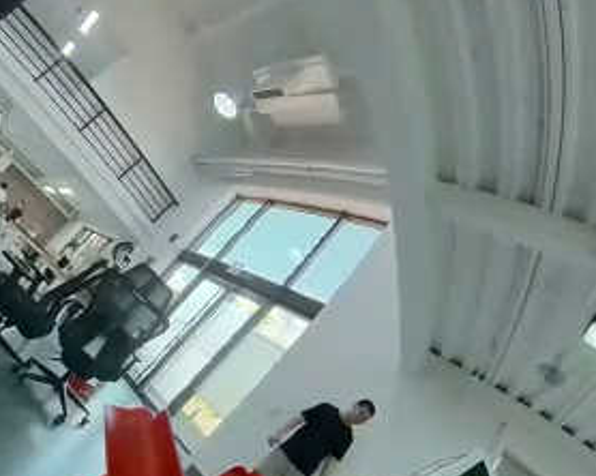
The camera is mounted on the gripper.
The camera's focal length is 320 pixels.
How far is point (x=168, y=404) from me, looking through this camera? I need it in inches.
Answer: ~154.2 in
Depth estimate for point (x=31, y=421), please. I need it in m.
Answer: ~1.104 m
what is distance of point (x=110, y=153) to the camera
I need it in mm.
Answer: ~5823 mm
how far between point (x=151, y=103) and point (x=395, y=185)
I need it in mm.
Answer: ~6011 mm
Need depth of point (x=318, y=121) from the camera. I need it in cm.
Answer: ~573.8 cm
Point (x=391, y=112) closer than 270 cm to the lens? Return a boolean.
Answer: true
